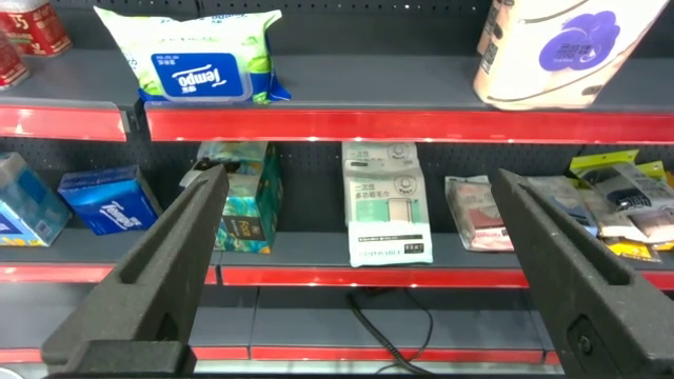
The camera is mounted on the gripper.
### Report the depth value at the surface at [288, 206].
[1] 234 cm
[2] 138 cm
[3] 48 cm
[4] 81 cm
4

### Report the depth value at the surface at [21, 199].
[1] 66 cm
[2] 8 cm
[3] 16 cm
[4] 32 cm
1

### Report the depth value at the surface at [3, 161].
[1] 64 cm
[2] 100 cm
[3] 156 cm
1

